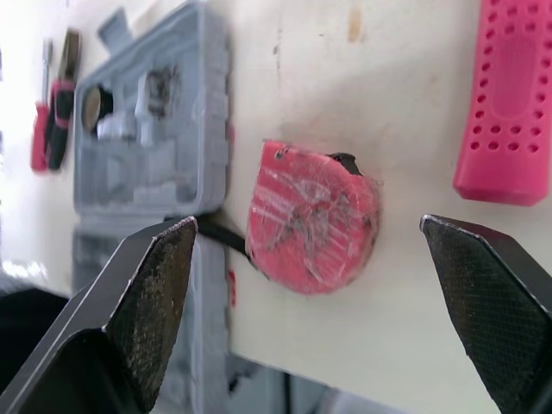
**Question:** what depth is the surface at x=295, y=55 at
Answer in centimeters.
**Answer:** Roughly 16.0 cm.

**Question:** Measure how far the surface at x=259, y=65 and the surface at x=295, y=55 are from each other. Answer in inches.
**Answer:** Roughly 0.9 in.

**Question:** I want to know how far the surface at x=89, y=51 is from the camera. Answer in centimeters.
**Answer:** Roughly 34.0 cm.

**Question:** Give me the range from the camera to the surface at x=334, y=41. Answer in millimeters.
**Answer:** Roughly 146 mm.

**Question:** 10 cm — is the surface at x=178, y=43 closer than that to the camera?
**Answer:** No.

